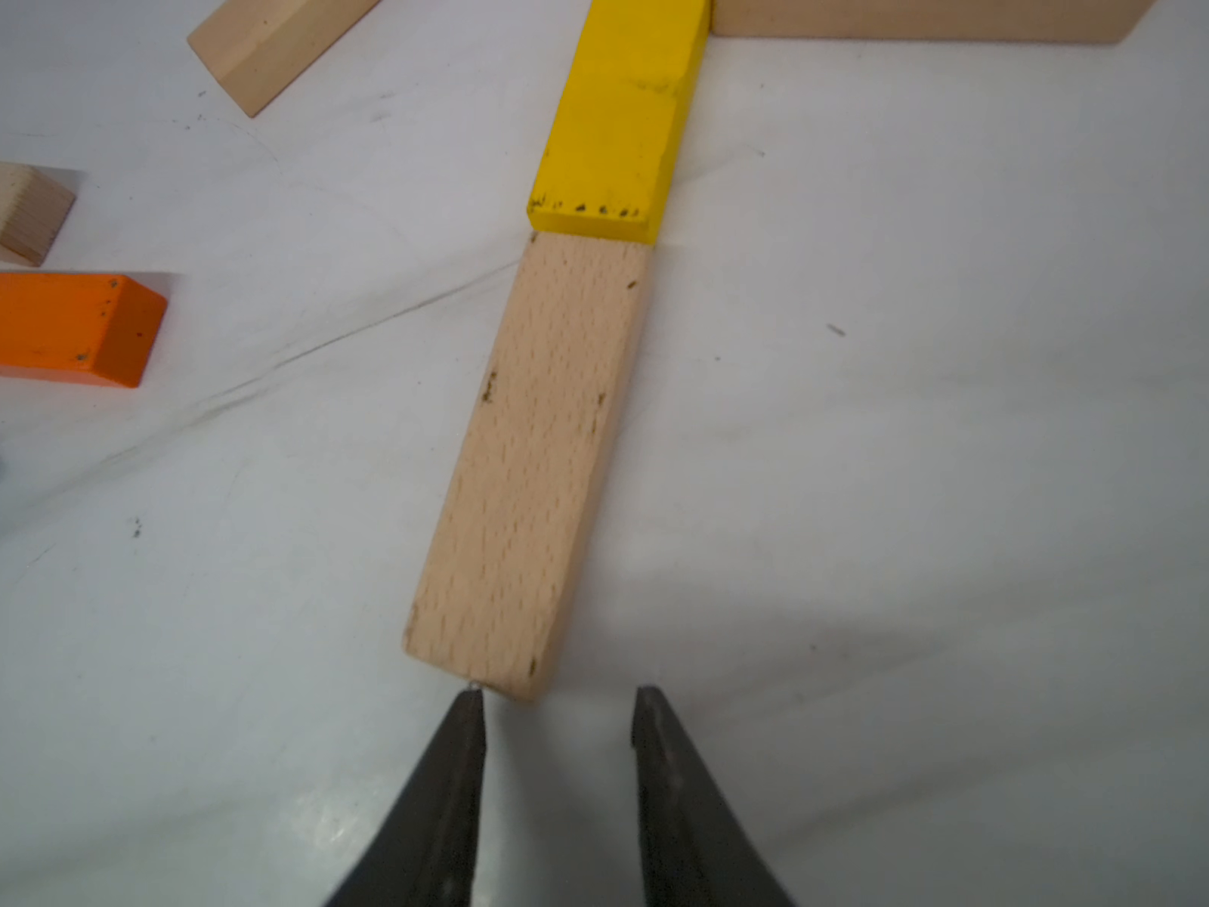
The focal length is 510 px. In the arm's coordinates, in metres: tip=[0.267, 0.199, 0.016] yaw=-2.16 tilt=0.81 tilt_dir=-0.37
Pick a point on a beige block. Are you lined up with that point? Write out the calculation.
Beige block: at (502, 564)
Going straight down, the gripper lands at: (563, 718)
Error right in the picture ≈ -0.008 m
Error up in the picture ≈ 0.027 m
Picture right, in the arm's axes = (cos(yaw), sin(yaw)) = (cos(-2.16), sin(-2.16)) = (-0.556, -0.831)
Picture up, in the arm's axes = (-sin(yaw), cos(yaw)) = (0.831, -0.556)
Move = error right · picture right + error up · picture up = -0.008 · (-0.556, -0.831) + 0.027 · (0.831, -0.556) = (0.027, -0.008) m
Target = tip + move = (0.267, 0.199) + (0.027, -0.008) = (0.294, 0.191) m
Distance to move = √(0.027² + (-0.008)²) = 0.028 m
Lined up (within 0.02 m)? 0.028 ≥ 0.02, so no
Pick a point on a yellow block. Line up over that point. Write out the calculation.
Yellow block: at (603, 184)
Going straight down, the gripper lands at: (563, 718)
Error right in the picture ≈ 0.013 m
Error up in the picture ≈ 0.103 m
Picture right, in the arm's axes = (cos(yaw), sin(yaw)) = (cos(-2.16), sin(-2.16)) = (-0.556, -0.831)
Picture up, in the arm's axes = (-sin(yaw), cos(yaw)) = (0.831, -0.556)
Move = error right · picture right + error up · picture up = 0.013 · (-0.556, -0.831) + 0.103 · (0.831, -0.556) = (0.078, -0.068) m
Target = tip + move = (0.267, 0.199) + (0.078, -0.068) = (0.345, 0.131) m
Distance to move = √(0.078² + (-0.068)²) = 0.103 m
Lined up before moving (within 0.02 m)? 0.103 ≥ 0.02, so no
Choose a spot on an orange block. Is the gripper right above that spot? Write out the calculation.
Orange block: at (23, 326)
Going straight down, the gripper lands at: (563, 718)
Error right in the picture ≈ -0.156 m
Error up in the picture ≈ 0.091 m
Picture right, in the arm's axes = (cos(yaw), sin(yaw)) = (cos(-2.16), sin(-2.16)) = (-0.556, -0.831)
Picture up, in the arm's axes = (-sin(yaw), cos(yaw)) = (0.831, -0.556)
Move = error right · picture right + error up · picture up = -0.156 · (-0.556, -0.831) + 0.091 · (0.831, -0.556) = (0.162, 0.079) m
Target = tip + move = (0.267, 0.199) + (0.162, 0.079) = (0.429, 0.278) m
Distance to move = √(0.162² + 0.079²) = 0.180 m
Lined up (within 0.02 m)? 0.180 ≥ 0.02, so no
